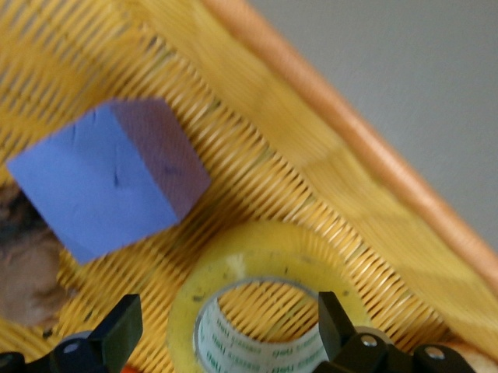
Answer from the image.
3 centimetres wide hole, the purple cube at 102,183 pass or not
no
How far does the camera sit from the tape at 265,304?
The tape at 265,304 appears at a camera distance of 20.5 centimetres.
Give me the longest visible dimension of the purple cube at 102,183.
A ruler laid along the purple cube at 102,183 would read about 8.1 centimetres.
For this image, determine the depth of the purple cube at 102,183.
In camera coordinates, the purple cube at 102,183 has a depth of 13.0 centimetres.
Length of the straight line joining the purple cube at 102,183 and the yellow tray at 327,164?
The distance separating the purple cube at 102,183 and the yellow tray at 327,164 is roughly 10.4 centimetres.
